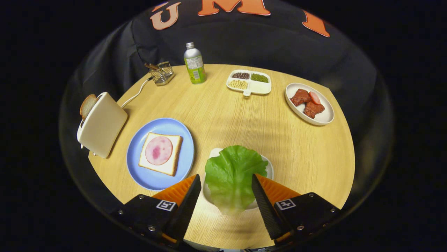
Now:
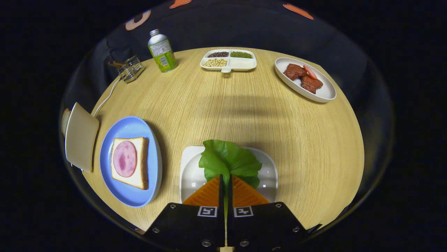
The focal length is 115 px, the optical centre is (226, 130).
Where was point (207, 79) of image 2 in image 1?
[231, 98]
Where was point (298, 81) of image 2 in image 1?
[302, 106]
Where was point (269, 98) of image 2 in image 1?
[276, 119]
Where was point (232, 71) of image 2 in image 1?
[251, 94]
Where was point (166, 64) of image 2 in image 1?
[198, 78]
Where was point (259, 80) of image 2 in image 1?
[271, 104]
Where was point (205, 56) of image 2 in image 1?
[230, 76]
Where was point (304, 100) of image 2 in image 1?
[304, 123]
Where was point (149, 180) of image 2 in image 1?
[178, 169]
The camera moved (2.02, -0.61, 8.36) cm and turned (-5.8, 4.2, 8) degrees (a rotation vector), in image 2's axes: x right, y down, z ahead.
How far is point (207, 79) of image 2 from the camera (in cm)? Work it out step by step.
Same point in image 1: (231, 98)
Lens distortion: too large to triangulate
Depth by eye ~ 25.6 cm
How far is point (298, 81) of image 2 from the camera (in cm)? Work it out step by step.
Same point in image 1: (302, 106)
Lens distortion: too large to triangulate
Depth by eye ~ 23.6 cm
